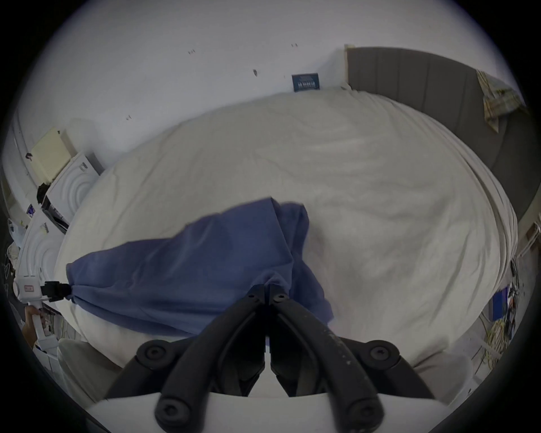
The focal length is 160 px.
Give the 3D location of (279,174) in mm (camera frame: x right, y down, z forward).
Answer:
(15, -74, 269)

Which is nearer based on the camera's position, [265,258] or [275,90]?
[265,258]

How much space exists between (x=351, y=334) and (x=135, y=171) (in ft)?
2.534

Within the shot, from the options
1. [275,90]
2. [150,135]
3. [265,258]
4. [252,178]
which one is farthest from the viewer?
[150,135]

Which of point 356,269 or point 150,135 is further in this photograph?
point 150,135

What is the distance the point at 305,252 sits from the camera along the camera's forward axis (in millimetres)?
179

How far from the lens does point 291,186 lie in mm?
246

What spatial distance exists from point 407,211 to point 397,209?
1.8 centimetres

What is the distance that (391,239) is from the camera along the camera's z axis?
0.161 metres

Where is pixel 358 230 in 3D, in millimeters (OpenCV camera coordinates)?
(109, 17, 180)

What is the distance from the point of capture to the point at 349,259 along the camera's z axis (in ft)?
0.532

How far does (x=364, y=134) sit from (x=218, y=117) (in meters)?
0.627

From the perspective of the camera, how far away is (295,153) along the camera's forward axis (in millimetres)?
298

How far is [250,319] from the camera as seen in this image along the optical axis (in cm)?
6.9

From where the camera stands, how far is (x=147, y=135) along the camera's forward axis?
34.30 inches

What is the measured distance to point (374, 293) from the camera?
0.435 ft

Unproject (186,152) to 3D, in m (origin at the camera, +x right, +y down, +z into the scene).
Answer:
(-0.257, -0.196, 0.419)

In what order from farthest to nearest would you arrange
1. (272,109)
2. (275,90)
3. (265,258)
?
1. (275,90)
2. (272,109)
3. (265,258)

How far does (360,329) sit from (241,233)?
0.161 m

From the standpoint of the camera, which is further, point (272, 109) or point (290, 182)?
point (272, 109)

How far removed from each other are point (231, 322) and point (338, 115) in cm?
52.7

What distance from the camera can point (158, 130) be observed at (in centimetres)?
86.9

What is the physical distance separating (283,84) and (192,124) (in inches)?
24.49
